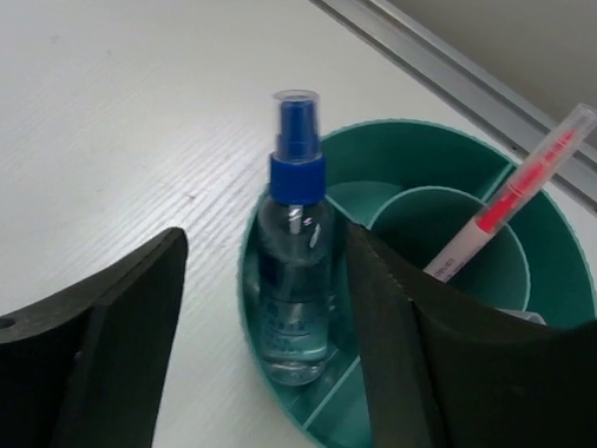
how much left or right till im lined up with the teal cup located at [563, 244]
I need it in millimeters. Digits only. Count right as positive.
+122
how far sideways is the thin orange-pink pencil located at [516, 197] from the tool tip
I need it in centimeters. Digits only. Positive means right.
+8.3
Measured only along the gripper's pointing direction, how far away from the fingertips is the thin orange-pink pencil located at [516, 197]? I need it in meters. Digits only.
0.012
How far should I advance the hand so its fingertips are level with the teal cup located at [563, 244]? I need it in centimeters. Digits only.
2.0
